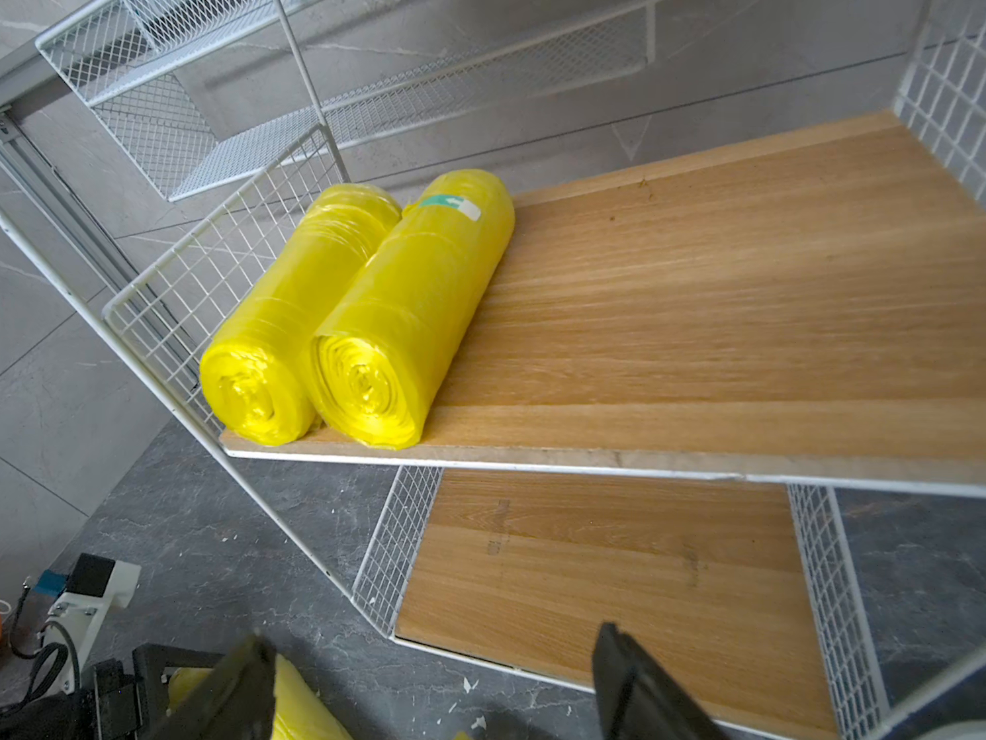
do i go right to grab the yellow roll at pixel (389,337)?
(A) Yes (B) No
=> (B) No
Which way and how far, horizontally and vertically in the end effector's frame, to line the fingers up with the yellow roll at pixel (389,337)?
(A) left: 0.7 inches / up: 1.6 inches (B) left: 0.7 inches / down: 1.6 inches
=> (A) left: 0.7 inches / up: 1.6 inches
